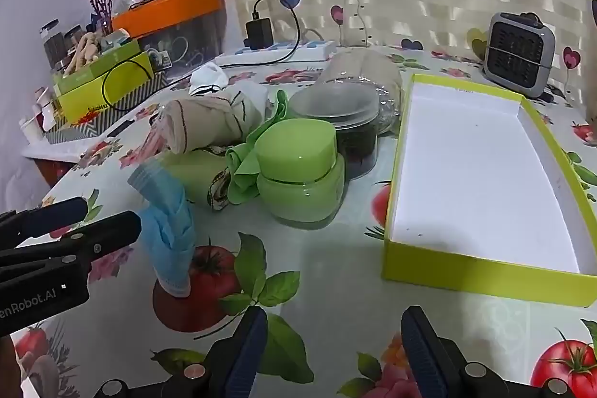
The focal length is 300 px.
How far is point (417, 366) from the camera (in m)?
0.092
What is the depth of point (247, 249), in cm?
19.2
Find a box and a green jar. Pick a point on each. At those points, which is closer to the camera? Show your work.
Box: pixel (489, 212), depth ≈ 19.8 cm
Green jar: pixel (300, 181), depth ≈ 16.7 cm
Depths: 16.7 < 19.8
Closer to the camera: green jar
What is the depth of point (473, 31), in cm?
43.3
